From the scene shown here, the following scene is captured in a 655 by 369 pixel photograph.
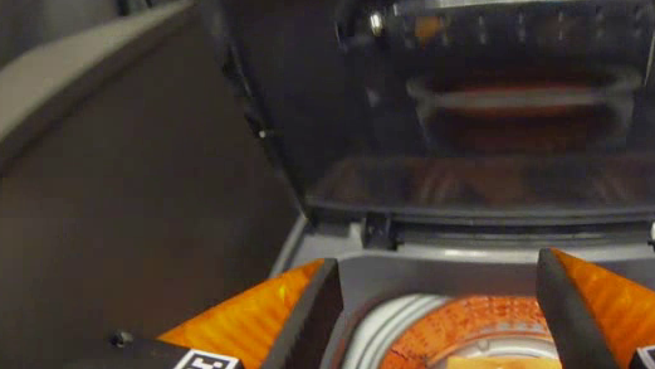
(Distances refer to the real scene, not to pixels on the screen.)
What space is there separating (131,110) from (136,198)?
63mm

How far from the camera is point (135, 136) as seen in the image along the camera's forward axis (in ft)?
0.789

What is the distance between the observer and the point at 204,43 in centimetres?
28.2

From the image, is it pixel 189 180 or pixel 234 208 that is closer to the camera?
pixel 189 180

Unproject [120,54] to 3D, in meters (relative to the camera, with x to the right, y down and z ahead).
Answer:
(-0.135, -0.079, 0.217)

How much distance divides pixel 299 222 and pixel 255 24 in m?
0.218

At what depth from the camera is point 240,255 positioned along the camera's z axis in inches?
13.37

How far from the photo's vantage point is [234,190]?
0.330m

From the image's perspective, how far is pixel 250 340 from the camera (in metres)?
0.112

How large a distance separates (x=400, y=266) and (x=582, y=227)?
165 millimetres

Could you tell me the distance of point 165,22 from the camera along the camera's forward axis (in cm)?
24.3

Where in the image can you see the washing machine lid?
(519, 68)

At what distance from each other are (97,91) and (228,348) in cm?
18.4

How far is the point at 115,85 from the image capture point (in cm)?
22.0

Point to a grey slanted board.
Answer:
(86, 188)

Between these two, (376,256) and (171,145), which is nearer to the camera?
(171,145)

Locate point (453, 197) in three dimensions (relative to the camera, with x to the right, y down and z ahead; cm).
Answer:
(10.3, 1.4, 32.7)

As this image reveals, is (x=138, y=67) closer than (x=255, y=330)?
No

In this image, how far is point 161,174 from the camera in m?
0.264
